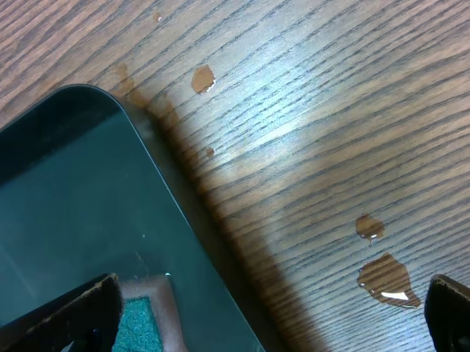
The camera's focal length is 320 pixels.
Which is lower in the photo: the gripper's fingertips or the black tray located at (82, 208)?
the gripper's fingertips

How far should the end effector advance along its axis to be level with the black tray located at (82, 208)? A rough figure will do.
0.09 metres

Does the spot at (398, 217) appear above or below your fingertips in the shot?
above

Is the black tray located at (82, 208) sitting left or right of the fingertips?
left

